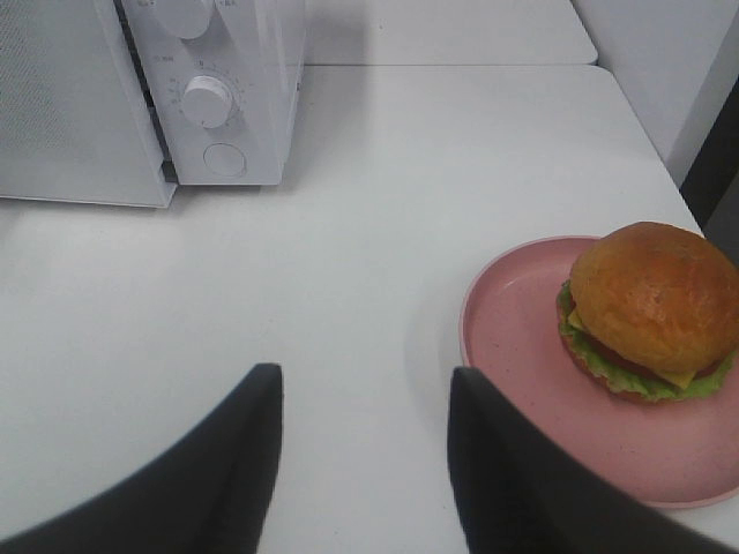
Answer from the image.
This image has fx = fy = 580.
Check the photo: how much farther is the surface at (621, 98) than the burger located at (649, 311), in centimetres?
Depth difference is 28.9 cm.

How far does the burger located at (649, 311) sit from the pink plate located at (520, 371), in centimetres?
Roughly 9.6 cm in a straight line.

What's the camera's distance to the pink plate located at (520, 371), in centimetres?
That's 39.7 cm.

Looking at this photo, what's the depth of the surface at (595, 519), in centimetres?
6.7 cm.

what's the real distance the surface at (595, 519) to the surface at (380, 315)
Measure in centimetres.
Best guess: 37.4 cm.

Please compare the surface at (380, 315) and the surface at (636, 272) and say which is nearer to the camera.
The surface at (636, 272) is the nearer one.

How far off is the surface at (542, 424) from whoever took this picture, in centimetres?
It's roughly 37.1 cm from the lens.

